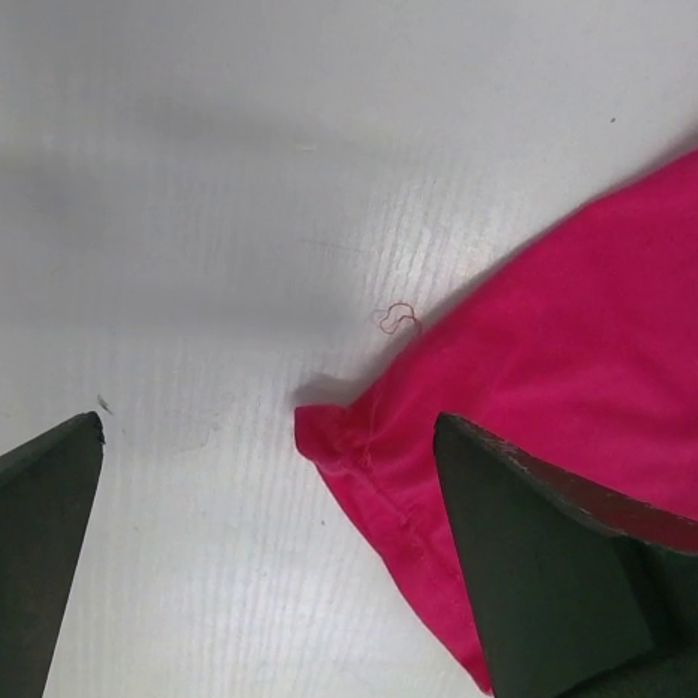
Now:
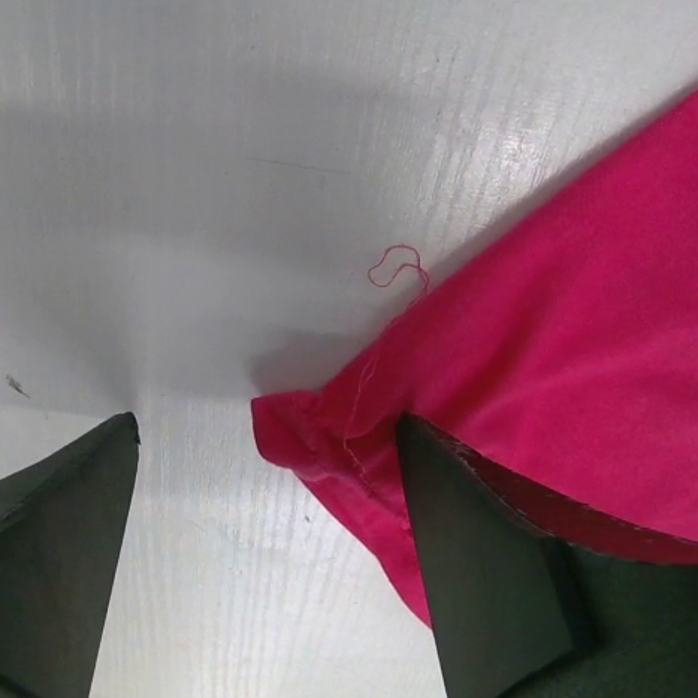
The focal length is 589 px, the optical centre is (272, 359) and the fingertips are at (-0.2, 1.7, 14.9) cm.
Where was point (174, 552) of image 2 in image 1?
[210, 554]
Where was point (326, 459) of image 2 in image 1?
[346, 457]
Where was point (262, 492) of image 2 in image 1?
[288, 499]
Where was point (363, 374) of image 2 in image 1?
[377, 395]
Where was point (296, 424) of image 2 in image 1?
[328, 430]
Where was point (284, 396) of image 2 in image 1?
[321, 408]
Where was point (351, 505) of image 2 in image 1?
[362, 502]
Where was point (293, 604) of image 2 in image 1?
[307, 605]
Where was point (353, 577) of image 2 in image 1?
[358, 577]
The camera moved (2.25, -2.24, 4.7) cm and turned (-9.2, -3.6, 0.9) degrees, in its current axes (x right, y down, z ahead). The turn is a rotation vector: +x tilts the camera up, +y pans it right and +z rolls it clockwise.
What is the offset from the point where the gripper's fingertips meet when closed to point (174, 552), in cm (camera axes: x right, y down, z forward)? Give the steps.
Match in image 1: (210, 554)
Lens distortion: small
With the camera's turn undone = (210, 554) rotated by (9.2, 3.6, -0.9) degrees = (251, 454)
Disparity in y = 454 - 552 = -98 px
Pixels from centre = 454 - 359 = 95 px
Depth = (focal length × move down - pixels from centre × move ahead) / disparity = (589 × (-2.24) - 95 × 4.7) / (-98) = (-1319.36 - 446.5) / (-98) = -1765.86 / (-98) = 18.0 cm
Right of the camera = (x - centre x) × depth / focal length = (174 - 272) × 18.0 / 589 = -3.0 cm
Down from the camera = (y - centre y) × depth / focal length = (552 - 359) × 18.0 / 589 = 5.9 cm
From the fingertips = (right, down, depth) - fingertips = (-3.0, 5.9, 18.0) - (-0.2, 1.7, 14.9) = (-2.8, 4.2, 3.1) cm
Between the fingers? no
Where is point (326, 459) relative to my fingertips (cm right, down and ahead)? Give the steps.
Match in image 1: (346, 457)
Lens distortion: small
With the camera's turn undone = (346, 457) rotated by (9.2, 3.6, -0.9) degrees = (384, 361)
Disparity in y = 361 - 459 = -98 px
Pixels from centre = 361 - 359 = 2 px
Depth = (focal length × move down - pixels from centre × move ahead) / disparity = (589 × (-2.24) - 2 × 4.7) / (-98) = (-1319.36 - 9.4) / (-98) = -1328.76 / (-98) = 13.6 cm
Right of the camera = (x - centre x) × depth / focal length = (326 - 272) × 13.6 / 589 = 1.2 cm
Down from the camera = (y - centre y) × depth / focal length = (459 - 359) × 13.6 / 589 = 2.3 cm
From the fingertips = (right, down, depth) - fingertips = (1.2, 2.3, 13.6) - (-0.2, 1.7, 14.9) = (1.4, 0.6, -1.3) cm
Between the fingers? yes
